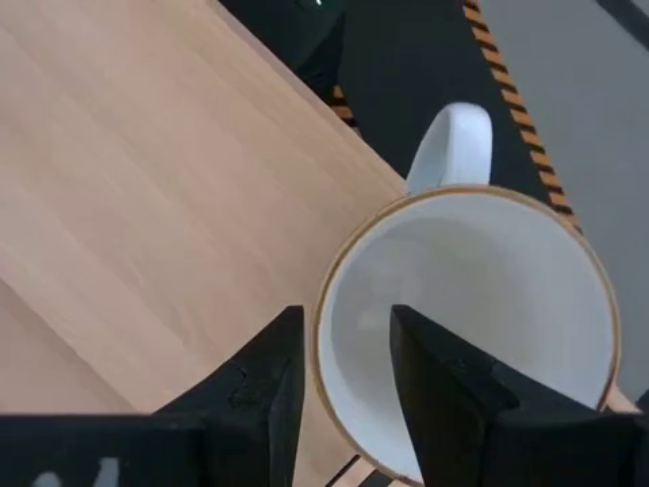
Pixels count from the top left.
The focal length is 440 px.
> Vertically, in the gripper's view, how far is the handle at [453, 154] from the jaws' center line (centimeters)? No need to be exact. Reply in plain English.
Roughly 3 centimeters up.
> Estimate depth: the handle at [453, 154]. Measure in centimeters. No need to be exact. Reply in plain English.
I'd say 15 centimeters.
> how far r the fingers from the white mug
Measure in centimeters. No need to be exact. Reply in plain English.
I estimate 8 centimeters.
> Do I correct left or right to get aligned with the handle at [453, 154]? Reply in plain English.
right
